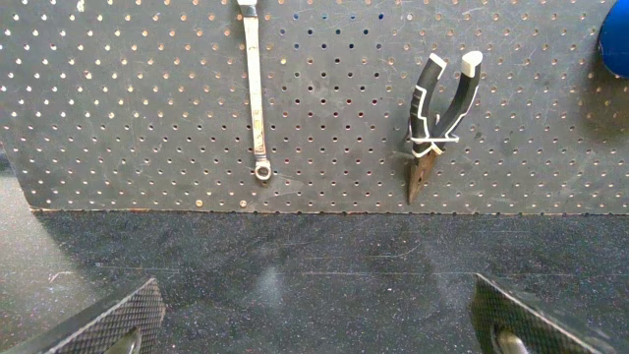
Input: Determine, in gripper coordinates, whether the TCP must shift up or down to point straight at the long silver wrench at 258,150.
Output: down
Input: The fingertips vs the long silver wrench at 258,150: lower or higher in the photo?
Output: lower
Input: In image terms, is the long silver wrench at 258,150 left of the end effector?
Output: yep
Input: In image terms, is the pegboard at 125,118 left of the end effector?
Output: yep
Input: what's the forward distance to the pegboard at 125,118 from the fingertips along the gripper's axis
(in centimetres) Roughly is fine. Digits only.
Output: 25
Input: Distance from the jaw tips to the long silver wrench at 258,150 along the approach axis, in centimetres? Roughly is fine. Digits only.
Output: 24
